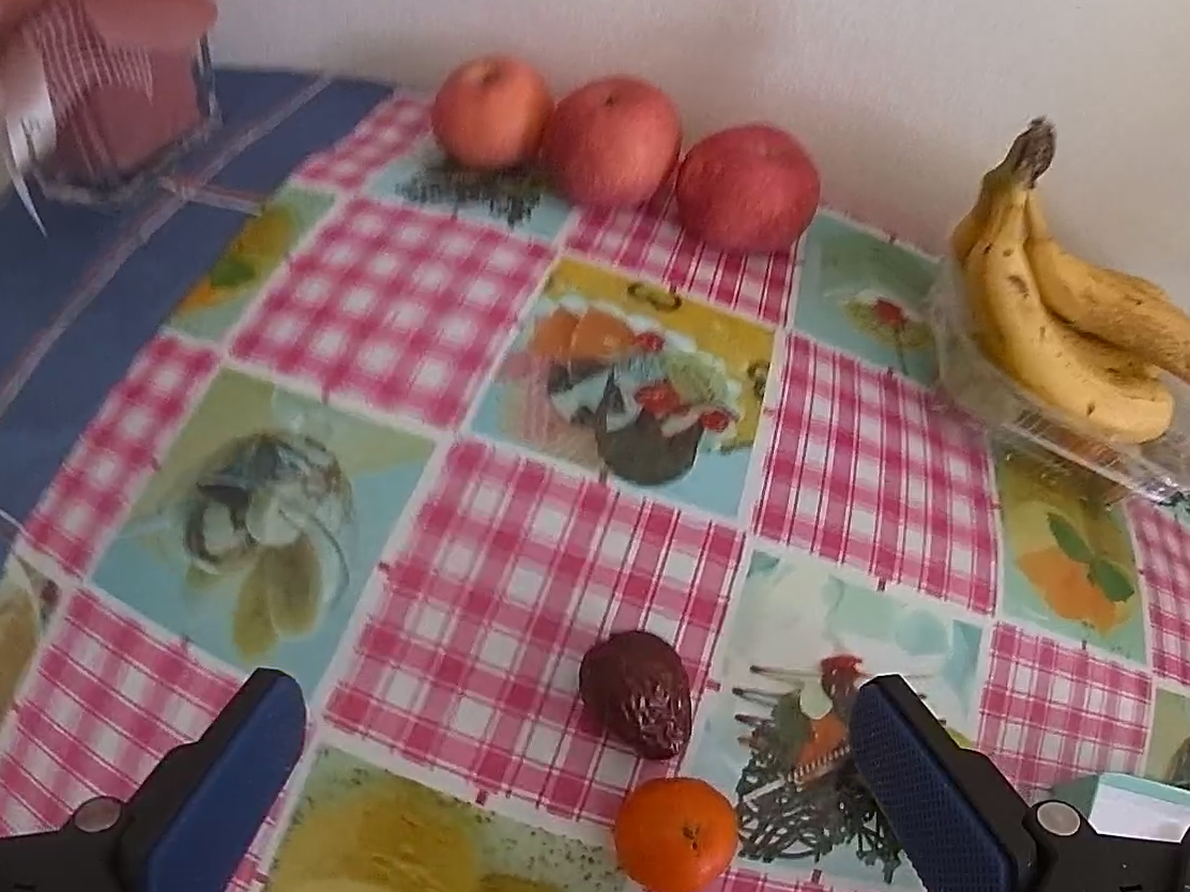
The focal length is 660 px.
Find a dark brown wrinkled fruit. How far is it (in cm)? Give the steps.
Position in the image: (635, 688)
Edges: (587, 708), (689, 685)
Size in the image = √((689 - 587)² + (708 - 685)²) = 105 px
Physical size ≈ 3.2 cm
Depth = focal length × physical size / size in the image = 660 × 3.2 / 105 = 20.1 cm
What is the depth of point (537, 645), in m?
0.22
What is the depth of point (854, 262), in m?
0.35
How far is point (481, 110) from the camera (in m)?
0.31
